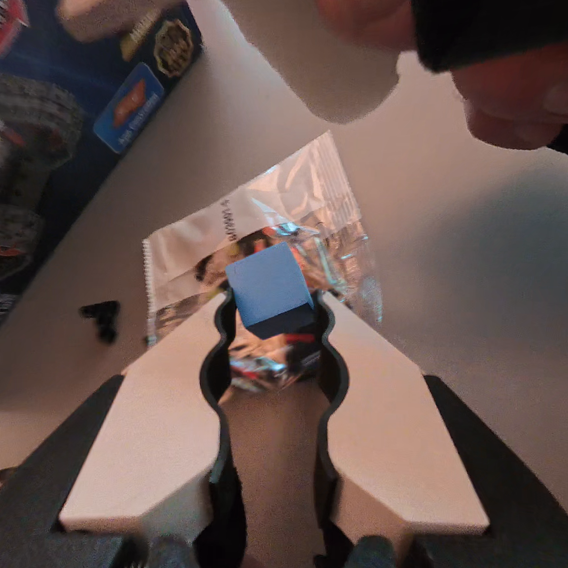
> What's the z-distance of the small blue foam cube seen at (270,293) from the camera (cm)?
13.7 cm from the camera.
> Is the grey counter seen at (539,324) less than 30 cm out from the lens?
yes
> How far do you reckon pixel (278,276) is from the small blue foam cube seen at (270,293) (cm)?
Roughly 0.7 cm.
